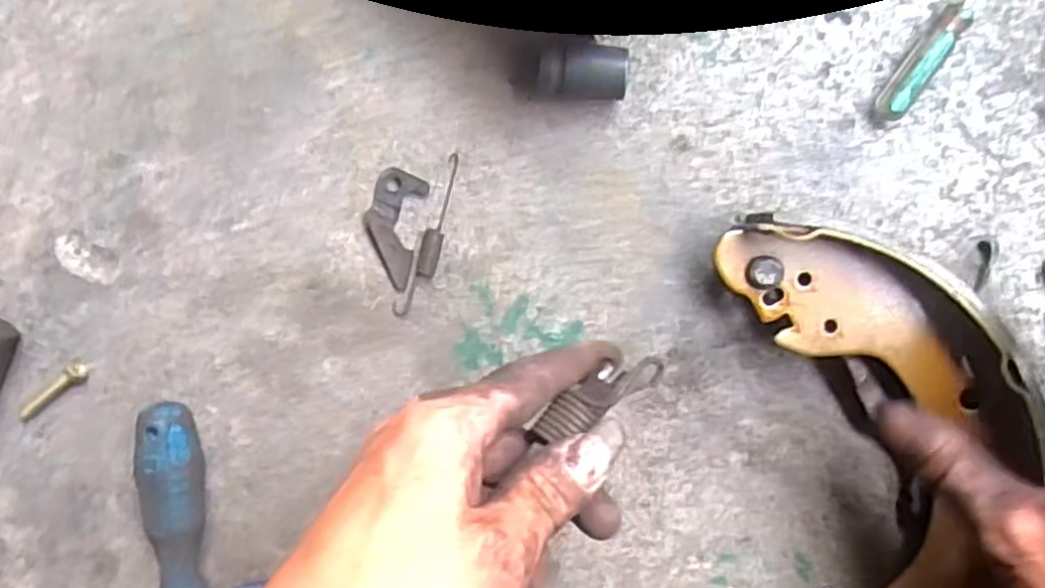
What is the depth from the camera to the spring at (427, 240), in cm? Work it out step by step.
Edges: (459, 154), (398, 318)
Actual size parallel to the image plane ~ 7.9 cm
Size in pixels = sqrt((459 - 398)**2 + (318 - 154)**2) = 175 px
Focal length ~ 790 px
Depth = focal length * actual size / size in pixels = 790 * 7.9 / 175 = 35.7 cm
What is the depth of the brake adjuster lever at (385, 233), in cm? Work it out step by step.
Edges: (421, 179), (394, 289)
Actual size parallel to the image plane ~ 5.1 cm
Size in pixels = sqrt((421 - 394)**2 + (289 - 179)**2) = 113 px
Depth = focal length * actual size / size in pixels = 790 * 5.1 / 113 = 35.7 cm
